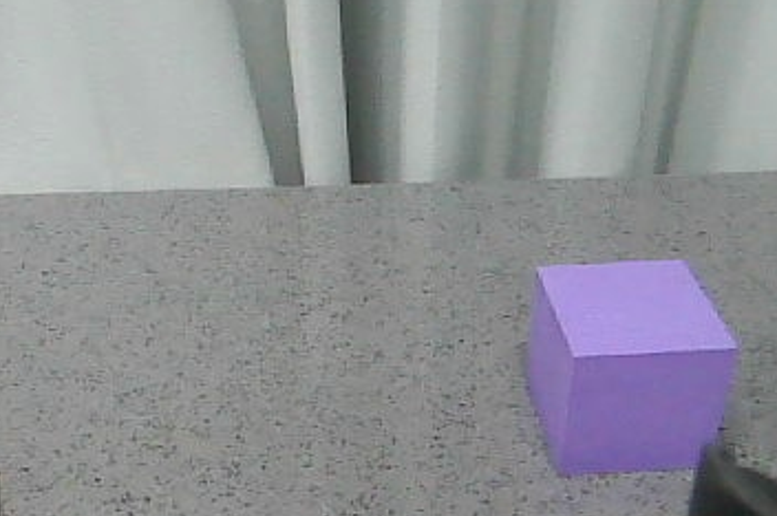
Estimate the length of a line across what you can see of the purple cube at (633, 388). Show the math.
Actual span: about 8.1 cm
Edge pixels: (627, 264), (637, 468)
Span in the image = sqrt((637 - 627)^2 + (468 - 264)^2) = 204 px
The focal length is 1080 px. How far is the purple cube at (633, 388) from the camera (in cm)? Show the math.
Distance = focal length * actual span / span in the image = 1080 * 8.1 / 204 = 42.9 cm
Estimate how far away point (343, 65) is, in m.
0.615
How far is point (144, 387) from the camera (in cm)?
47.7
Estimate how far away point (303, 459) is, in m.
0.436
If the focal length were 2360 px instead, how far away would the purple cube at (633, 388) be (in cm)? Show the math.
Distance = focal length * actual span / span in the image = 2360 * 8.1 / 204 = 93.7 cm
